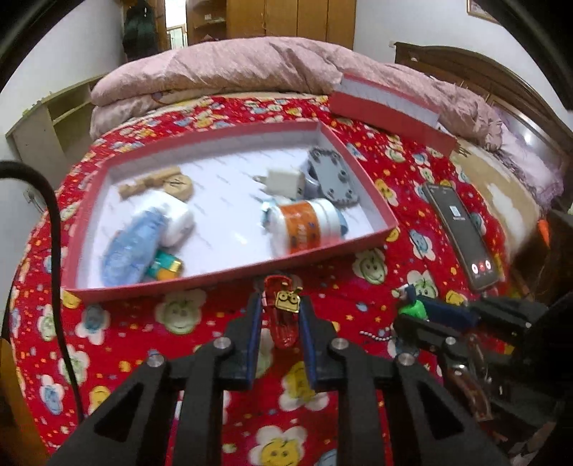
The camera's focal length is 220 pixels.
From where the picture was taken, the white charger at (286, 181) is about 18cm away.
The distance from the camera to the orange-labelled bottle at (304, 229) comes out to 14cm.
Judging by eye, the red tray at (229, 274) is 14cm from the camera.
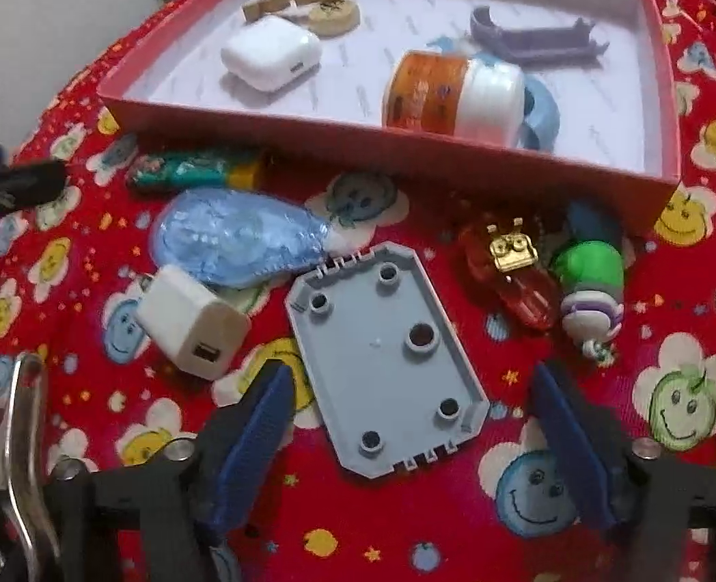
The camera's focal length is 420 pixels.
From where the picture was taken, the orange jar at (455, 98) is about 12cm away.
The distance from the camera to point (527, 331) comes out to 12cm.
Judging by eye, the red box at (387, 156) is 14cm from the camera.
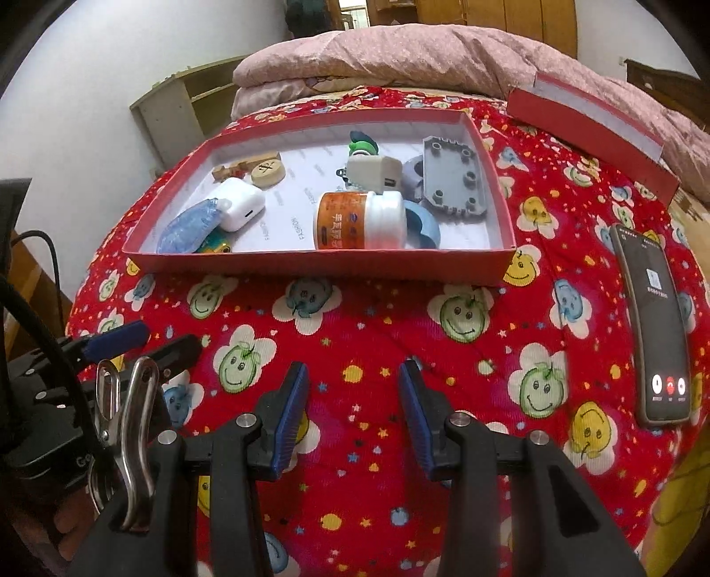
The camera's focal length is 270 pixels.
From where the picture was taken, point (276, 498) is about 10cm away.
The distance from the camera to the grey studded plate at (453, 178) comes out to 17cm.
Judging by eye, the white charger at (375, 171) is 15cm from the camera.
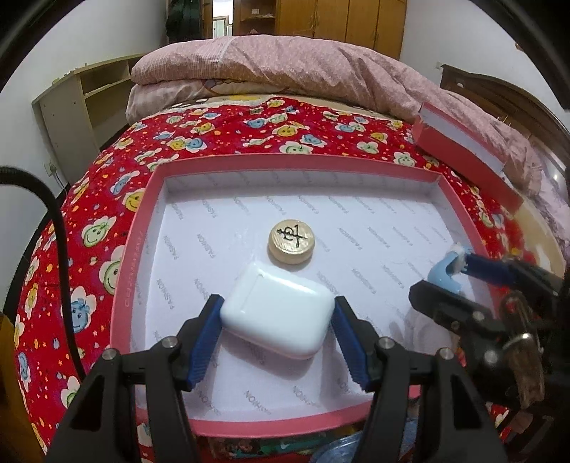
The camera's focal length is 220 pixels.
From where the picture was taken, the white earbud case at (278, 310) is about 10cm away.
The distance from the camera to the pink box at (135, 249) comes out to 12cm.
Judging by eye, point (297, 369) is 11cm from the camera.
